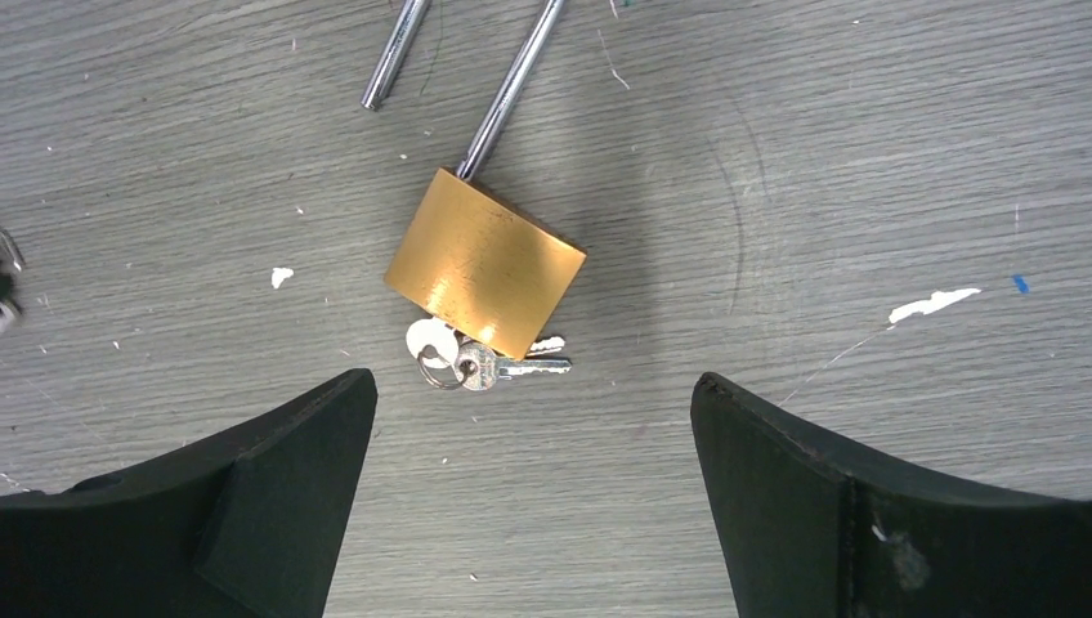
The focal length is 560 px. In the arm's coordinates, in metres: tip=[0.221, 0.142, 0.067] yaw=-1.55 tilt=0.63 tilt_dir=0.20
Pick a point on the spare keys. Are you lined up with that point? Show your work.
Spare keys: pixel (479, 366)
Going straight down, the gripper lands at: (551, 324)
Offset right in the image ~ -0.027 m
Offset up in the image ~ -0.016 m
Image right, in the arm's axes = (cos(yaw), sin(yaw)) = (cos(-1.55), sin(-1.55)) = (0.021, -1.000)
Image up, in the arm's axes = (-sin(yaw), cos(yaw)) = (1.000, 0.021)
Move = offset right * image right + offset up * image up = -0.027 * (0.021, -1.000) + (-0.016) * (1.000, 0.021) = (-0.017, 0.027) m
New position = tip + move = (0.221, 0.142) + (-0.017, 0.027) = (0.204, 0.169) m
Distance to move = sqrt((-0.017)**2 + 0.027**2) = 0.032 m
Lined up (within 0.02 m)? 0.032 >= 0.02, so no
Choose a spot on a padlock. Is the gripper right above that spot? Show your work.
Padlock: pixel (487, 264)
Going straight down, the gripper lands at: (551, 324)
Offset right in the image ~ -0.019 m
Offset up in the image ~ 0.024 m
Image right, in the arm's axes = (cos(yaw), sin(yaw)) = (cos(-1.55), sin(-1.55)) = (0.021, -1.000)
Image up, in the arm's axes = (-sin(yaw), cos(yaw)) = (1.000, 0.021)
Move = offset right * image right + offset up * image up = -0.019 * (0.021, -1.000) + 0.024 * (1.000, 0.021) = (0.024, 0.020) m
New position = tip + move = (0.221, 0.142) + (0.024, 0.020) = (0.245, 0.162) m
Distance to move = sqrt(0.024**2 + 0.020**2) = 0.031 m
Lined up (within 0.02 m)? 0.031 >= 0.02, so no
